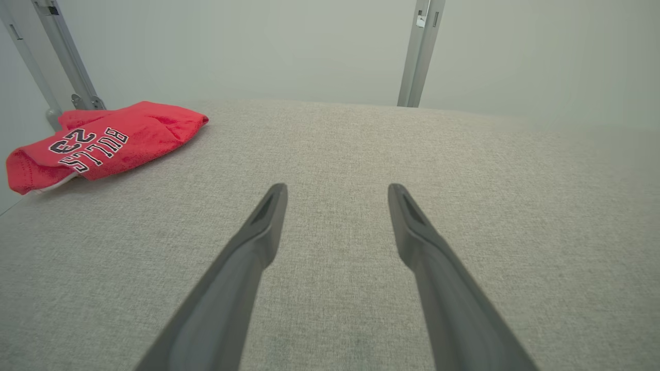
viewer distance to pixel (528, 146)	0.335 metres.
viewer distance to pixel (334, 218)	0.225 metres.
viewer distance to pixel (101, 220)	0.219 metres.
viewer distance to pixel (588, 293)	0.177 metres.
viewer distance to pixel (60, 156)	0.227 metres.
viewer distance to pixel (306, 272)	0.188 metres.
